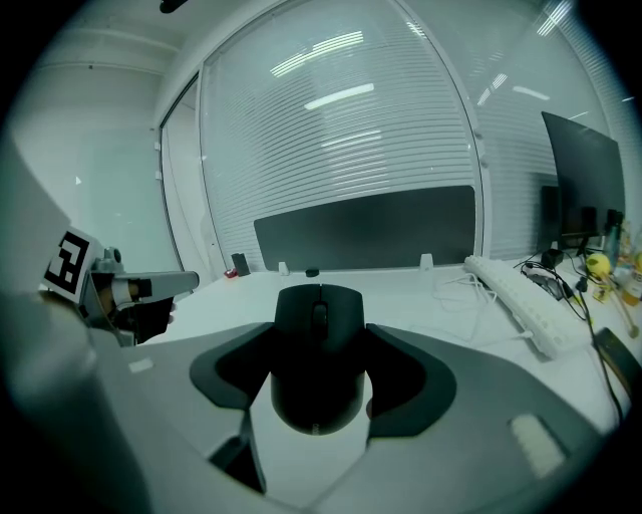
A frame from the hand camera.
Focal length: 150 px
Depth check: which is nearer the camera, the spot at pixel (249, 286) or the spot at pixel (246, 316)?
the spot at pixel (246, 316)
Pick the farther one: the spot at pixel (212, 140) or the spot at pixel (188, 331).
the spot at pixel (212, 140)
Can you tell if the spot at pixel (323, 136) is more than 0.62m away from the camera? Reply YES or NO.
NO
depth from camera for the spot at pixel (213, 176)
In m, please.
approx. 0.676m
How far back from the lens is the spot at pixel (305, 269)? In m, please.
approx. 0.592m
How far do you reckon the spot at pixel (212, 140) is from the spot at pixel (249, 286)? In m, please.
approx. 0.820m
